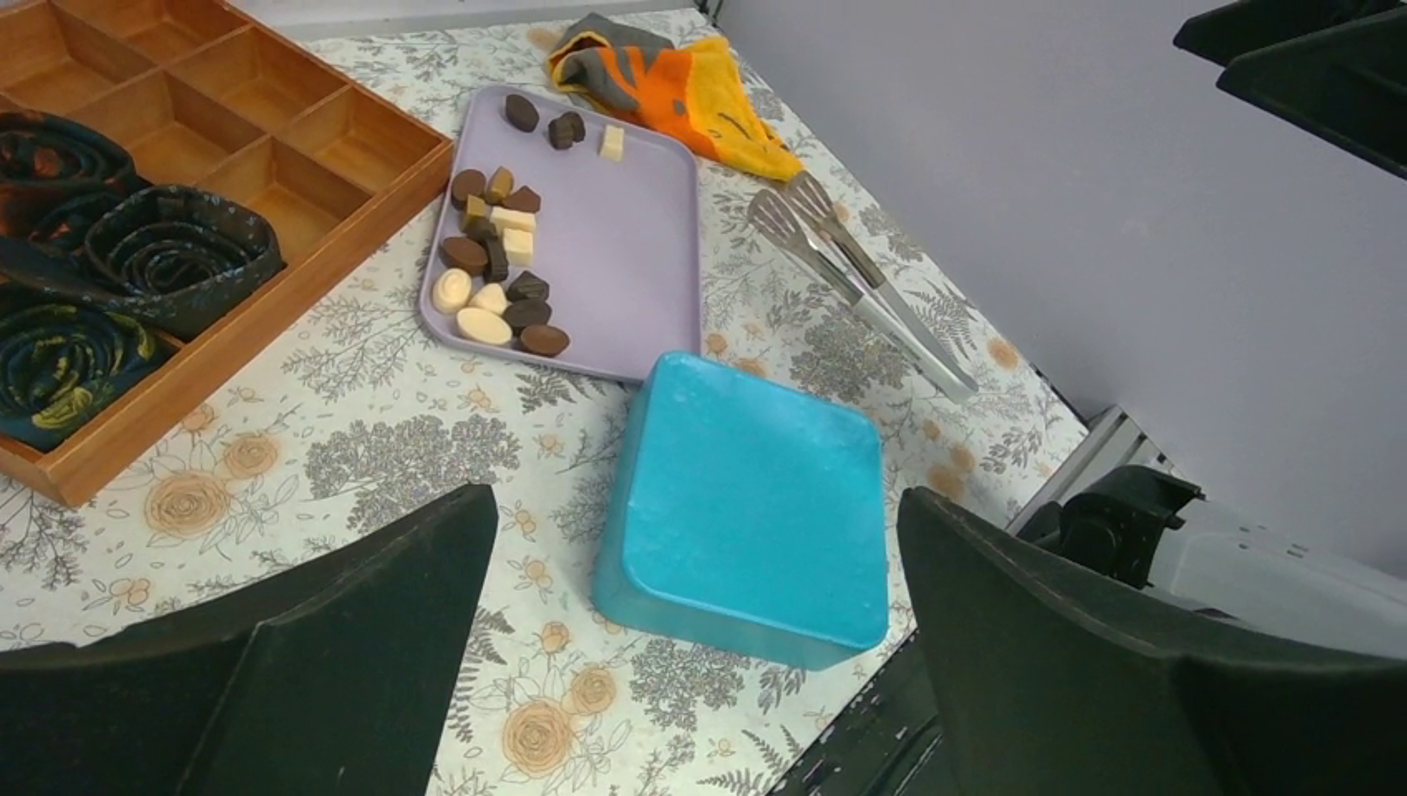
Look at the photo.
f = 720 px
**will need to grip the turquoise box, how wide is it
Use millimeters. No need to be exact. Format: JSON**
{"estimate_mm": 190}

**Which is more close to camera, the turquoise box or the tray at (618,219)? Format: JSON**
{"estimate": "turquoise box"}

